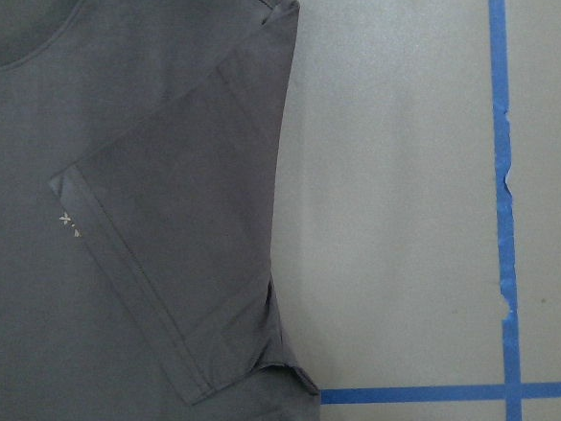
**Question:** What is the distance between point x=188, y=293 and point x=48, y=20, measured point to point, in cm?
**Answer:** 20.5 centimetres.

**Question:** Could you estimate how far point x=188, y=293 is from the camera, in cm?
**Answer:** 28.6 centimetres.

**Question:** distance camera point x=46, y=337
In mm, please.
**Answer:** 295 millimetres.

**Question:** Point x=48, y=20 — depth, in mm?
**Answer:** 297 millimetres.

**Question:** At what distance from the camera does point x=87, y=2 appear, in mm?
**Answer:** 294 millimetres.

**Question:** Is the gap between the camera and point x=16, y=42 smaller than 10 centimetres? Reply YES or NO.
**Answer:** NO.

